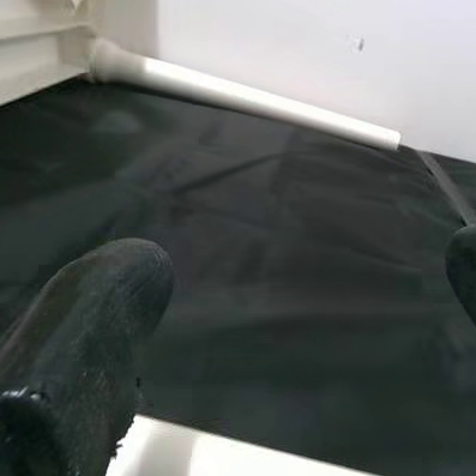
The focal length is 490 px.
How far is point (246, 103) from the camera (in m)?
0.568
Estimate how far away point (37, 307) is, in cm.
6.8
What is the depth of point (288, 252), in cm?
29.7
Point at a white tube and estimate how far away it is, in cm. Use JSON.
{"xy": [113, 64], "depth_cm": 56.0}
